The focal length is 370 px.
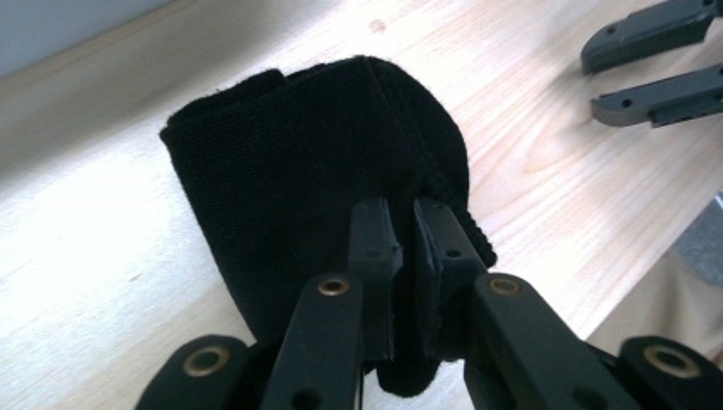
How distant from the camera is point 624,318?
258 millimetres

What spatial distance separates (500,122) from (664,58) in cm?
10.1

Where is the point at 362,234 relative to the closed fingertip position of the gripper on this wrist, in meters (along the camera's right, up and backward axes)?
(-0.009, 0.001, 0.028)

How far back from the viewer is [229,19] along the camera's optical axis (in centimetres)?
12.9

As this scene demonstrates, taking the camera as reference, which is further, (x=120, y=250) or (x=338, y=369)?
(x=120, y=250)

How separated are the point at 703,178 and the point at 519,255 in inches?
4.42

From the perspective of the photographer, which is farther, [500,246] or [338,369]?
[500,246]

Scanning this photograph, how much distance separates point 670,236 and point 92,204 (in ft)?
0.767

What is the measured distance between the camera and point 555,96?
0.532 feet

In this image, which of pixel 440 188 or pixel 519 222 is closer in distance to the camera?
pixel 440 188

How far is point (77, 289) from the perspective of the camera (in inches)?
4.31

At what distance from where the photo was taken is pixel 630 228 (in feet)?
0.545

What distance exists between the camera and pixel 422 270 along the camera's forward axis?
8.8 cm

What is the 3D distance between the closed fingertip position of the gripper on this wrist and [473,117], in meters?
0.067

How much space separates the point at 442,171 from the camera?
0.120 metres

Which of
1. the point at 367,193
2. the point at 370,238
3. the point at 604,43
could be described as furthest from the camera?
the point at 604,43

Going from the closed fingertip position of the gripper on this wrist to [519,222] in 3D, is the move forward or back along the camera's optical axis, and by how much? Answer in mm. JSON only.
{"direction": "forward", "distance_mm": 38}

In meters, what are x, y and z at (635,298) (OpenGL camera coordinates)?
(0.195, -0.066, -0.262)

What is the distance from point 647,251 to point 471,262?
0.141 metres

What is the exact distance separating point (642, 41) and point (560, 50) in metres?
0.030

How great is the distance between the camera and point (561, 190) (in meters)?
0.158

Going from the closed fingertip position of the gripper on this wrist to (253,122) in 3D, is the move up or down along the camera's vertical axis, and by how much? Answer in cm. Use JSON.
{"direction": "up", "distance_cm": 2.9}

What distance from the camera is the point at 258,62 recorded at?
0.130 m

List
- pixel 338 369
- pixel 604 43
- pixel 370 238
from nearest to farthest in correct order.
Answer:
pixel 338 369, pixel 370 238, pixel 604 43

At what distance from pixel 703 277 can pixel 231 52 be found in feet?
1.236

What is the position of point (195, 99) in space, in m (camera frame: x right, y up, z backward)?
(-0.055, 0.035, -0.122)

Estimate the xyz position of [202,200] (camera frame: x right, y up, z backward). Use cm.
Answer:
(-4.9, 0.1, -11.2)
